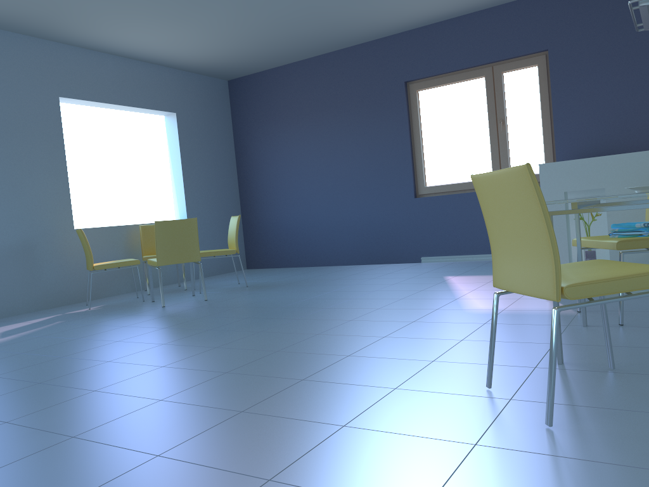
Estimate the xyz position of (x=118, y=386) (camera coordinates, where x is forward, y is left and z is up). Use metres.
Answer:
(2.29, 0.84, -0.58)

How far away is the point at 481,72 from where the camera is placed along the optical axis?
18.6 ft

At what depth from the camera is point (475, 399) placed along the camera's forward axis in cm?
176

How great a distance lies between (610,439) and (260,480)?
0.86 meters

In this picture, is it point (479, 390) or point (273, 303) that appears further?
point (273, 303)

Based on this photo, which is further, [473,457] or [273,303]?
[273,303]

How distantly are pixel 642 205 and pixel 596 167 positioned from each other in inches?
57.7

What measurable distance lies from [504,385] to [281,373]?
2.84 feet

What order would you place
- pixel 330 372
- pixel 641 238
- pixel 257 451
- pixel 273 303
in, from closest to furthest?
pixel 257 451 → pixel 330 372 → pixel 641 238 → pixel 273 303

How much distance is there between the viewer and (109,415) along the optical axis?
6.34 feet

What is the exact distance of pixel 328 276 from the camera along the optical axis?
572 centimetres

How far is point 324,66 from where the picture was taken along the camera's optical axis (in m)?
6.60

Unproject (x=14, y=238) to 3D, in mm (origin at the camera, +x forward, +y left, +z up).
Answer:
(4927, 2714, 47)

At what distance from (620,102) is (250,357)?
425cm

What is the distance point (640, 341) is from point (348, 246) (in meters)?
4.53

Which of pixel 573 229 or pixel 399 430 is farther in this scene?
pixel 573 229

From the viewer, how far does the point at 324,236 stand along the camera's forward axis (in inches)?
268

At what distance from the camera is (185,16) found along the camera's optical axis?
5.01 meters

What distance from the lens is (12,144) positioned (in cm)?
496

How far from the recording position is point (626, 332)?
2.39 m

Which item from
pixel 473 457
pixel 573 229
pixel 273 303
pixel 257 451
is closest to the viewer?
pixel 473 457

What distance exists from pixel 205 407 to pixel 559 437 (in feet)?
3.69

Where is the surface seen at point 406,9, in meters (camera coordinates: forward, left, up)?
(5.36, -0.78, 2.23)
